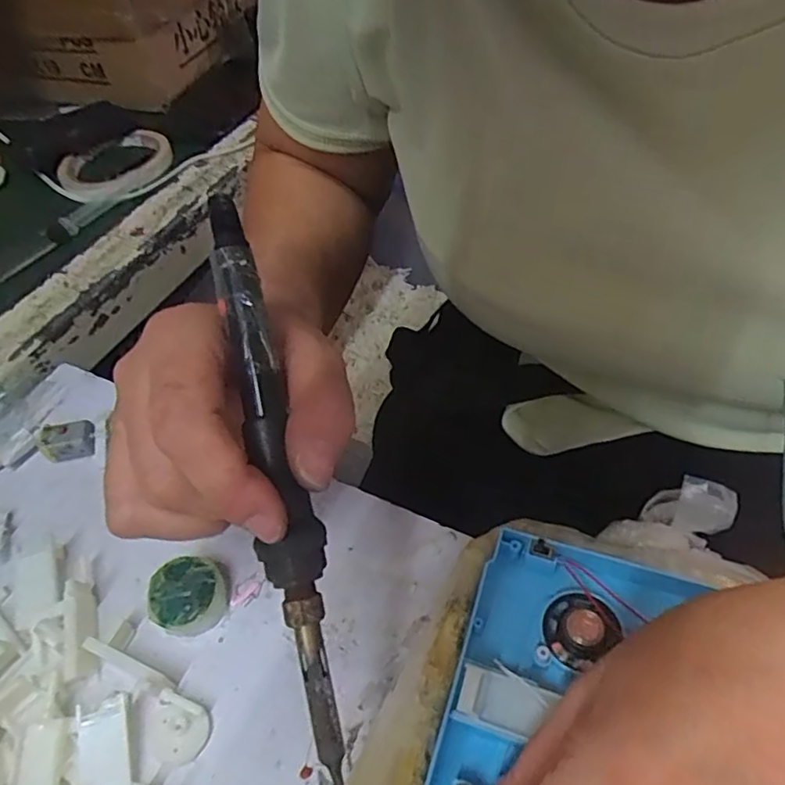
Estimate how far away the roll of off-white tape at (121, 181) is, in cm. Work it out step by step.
Endpoints: (62, 189), (172, 147)
Real size: about 10.3 cm
Size in pixels = sqrt((172 - 62)^2 + (189 - 147)^2) = 118 px
Focal length: about 600 px
Distance from the camera = focal length * real size / size in pixels = 600 * 10.3 / 118 = 52.4 cm
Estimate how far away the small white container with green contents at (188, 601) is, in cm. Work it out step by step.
Endpoints: (146, 596), (229, 596)
Real size: about 3.8 cm
Size in pixels = 229 - 146 = 83 px
Distance from the camera = focal length * real size / size in pixels = 600 * 3.8 / 83 = 27.5 cm
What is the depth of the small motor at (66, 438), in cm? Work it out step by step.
Endpoints: (37, 446), (95, 437)
Real size: about 3.3 cm
Size in pixels = sqrt((95 - 37)^2 + (446 - 437)^2) = 59 px
Distance from the camera = focal length * real size / size in pixels = 600 * 3.3 / 59 = 33.6 cm
